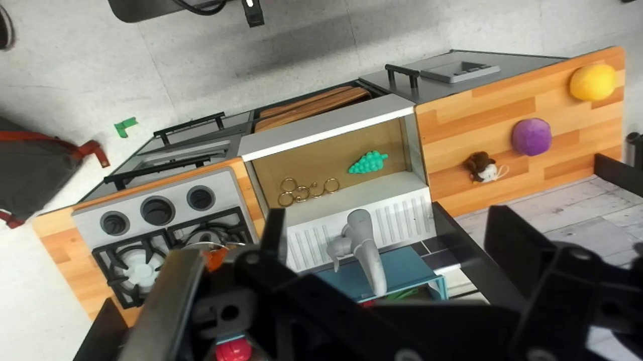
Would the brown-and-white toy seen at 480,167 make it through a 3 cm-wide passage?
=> no
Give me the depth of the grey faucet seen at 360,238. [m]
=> about 0.607 m
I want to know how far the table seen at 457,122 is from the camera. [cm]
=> about 67.5 cm
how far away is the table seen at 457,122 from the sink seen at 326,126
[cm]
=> about 24.8 cm
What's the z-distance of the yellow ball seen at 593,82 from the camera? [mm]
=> about 660 mm
